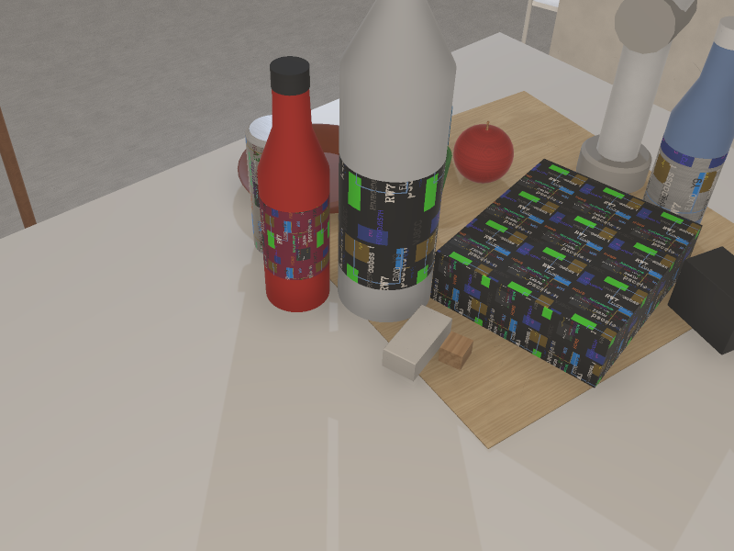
Operator: Tell me the distance from the viewpoint to the box at (417, 342). Give it in centimetres. Return JSON.
Robot: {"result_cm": 67.9}
Operator: For the point at (83, 95) and the block at (455, 350), how much farther from the camera is the first? Give it in centimetres. Return JSON.
Robot: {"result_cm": 180.5}
Operator: What's the camera's distance to the bottle at (294, 195)? Give it in centimetres. Return JSON.
Robot: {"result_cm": 64.7}
Operator: What distance is there between the point at (676, 162) and the box at (417, 342)? Give it in centimetres. Return JSON.
Robot: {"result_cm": 30.3}
Operator: Tell me the distance from the viewpoint to the point at (221, 80). Give it in centimetres. Return JSON.
Robot: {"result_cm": 258.2}
Operator: What's the camera depth reading for the point at (314, 231)? Give it in centimetres. Return JSON.
Robot: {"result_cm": 67.9}
Operator: Please report the distance between the lens and the point at (70, 341). Give it in centimetres. Return JSON.
Robot: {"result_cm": 70.1}
